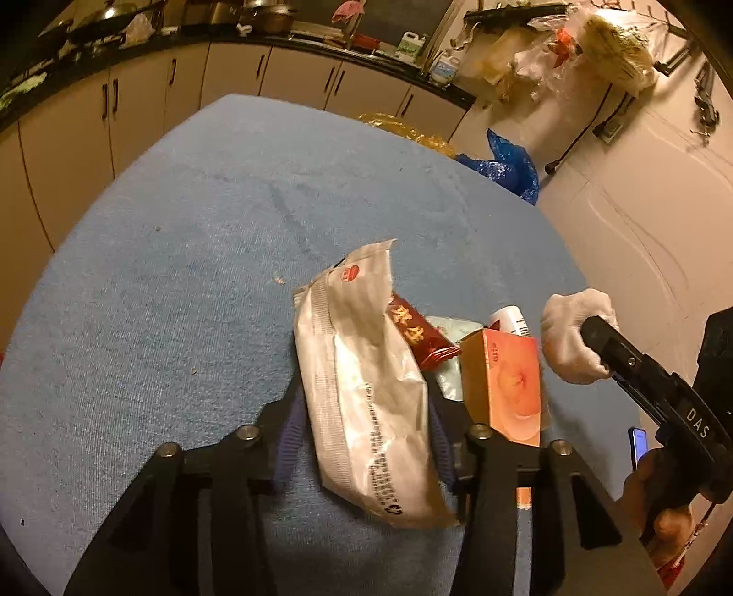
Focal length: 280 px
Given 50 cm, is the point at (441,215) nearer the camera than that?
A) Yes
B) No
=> A
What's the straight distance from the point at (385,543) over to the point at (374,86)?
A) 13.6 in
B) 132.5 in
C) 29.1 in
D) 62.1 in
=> D
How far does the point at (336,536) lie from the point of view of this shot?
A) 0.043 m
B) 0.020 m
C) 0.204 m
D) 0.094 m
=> D
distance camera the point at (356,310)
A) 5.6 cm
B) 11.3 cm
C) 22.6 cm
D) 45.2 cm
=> B
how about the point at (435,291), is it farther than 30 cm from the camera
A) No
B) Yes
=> A
